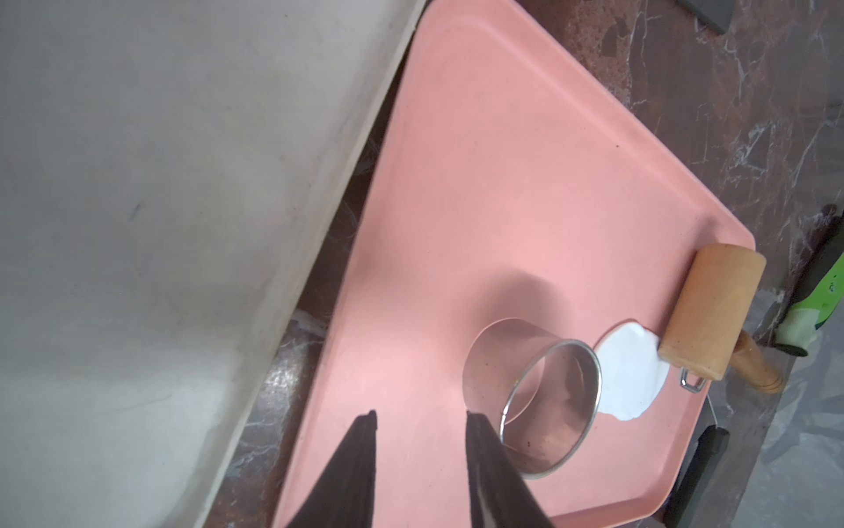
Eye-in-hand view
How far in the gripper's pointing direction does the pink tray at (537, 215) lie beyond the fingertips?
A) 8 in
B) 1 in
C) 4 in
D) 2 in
C
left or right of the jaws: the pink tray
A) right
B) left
A
